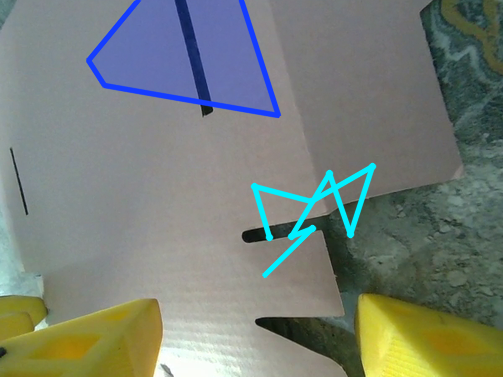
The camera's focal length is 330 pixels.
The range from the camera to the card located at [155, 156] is 140 millimetres.
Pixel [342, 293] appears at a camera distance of 97 millimetres.
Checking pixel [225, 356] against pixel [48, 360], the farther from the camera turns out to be pixel [225, 356].
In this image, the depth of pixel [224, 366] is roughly 134 millimetres.
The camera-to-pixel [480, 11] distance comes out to 68 millimetres.
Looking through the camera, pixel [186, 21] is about 118 millimetres away.
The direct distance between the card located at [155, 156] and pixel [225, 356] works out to 88 millimetres.
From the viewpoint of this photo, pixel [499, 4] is 66 millimetres away.
